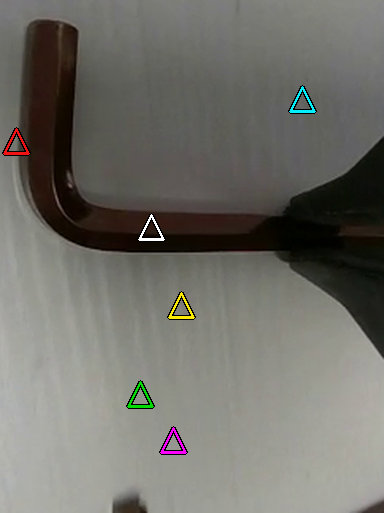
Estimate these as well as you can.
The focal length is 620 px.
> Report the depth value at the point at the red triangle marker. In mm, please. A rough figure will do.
about 112 millimetres
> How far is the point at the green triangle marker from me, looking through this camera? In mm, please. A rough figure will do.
about 132 millimetres
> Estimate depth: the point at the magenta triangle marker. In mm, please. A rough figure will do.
about 138 millimetres
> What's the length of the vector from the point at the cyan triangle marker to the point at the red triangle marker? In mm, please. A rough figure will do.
about 67 millimetres
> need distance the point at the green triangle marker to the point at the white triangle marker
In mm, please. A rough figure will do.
about 35 millimetres
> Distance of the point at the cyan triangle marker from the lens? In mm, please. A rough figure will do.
about 142 millimetres
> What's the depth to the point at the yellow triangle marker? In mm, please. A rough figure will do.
about 134 millimetres
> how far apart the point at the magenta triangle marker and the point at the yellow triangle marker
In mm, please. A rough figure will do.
about 29 millimetres
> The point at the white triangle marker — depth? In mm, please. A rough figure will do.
about 126 millimetres
